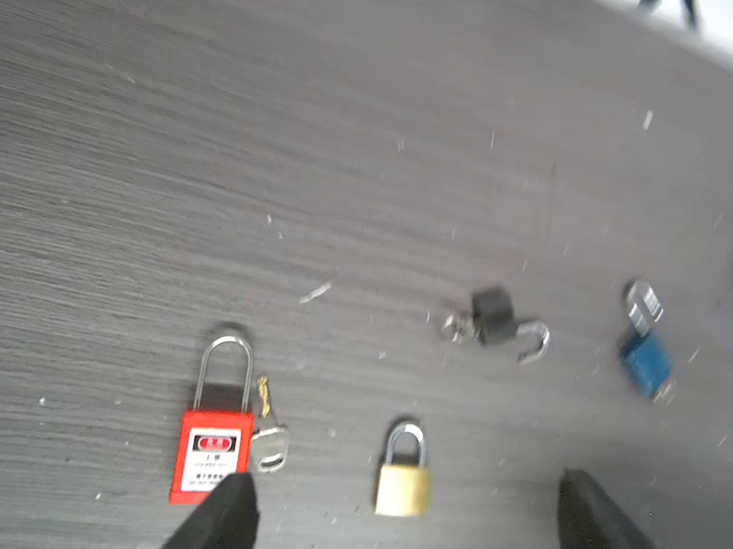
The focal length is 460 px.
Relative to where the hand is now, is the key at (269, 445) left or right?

left

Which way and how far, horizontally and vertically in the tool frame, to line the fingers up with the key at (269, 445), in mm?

left 81 millimetres, down 148 millimetres

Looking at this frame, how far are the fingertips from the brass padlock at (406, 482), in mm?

230 millimetres

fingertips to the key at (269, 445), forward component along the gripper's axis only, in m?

0.143 metres

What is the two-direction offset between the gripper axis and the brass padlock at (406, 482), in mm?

right 5 millimetres, down 181 millimetres

